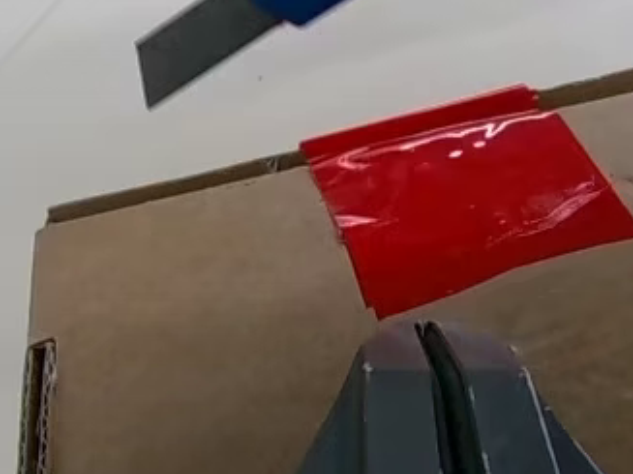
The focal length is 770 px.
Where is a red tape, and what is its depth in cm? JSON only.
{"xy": [465, 204], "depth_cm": 13.2}
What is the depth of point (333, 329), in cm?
11.5
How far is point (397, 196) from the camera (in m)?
0.135
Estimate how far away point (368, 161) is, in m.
0.144
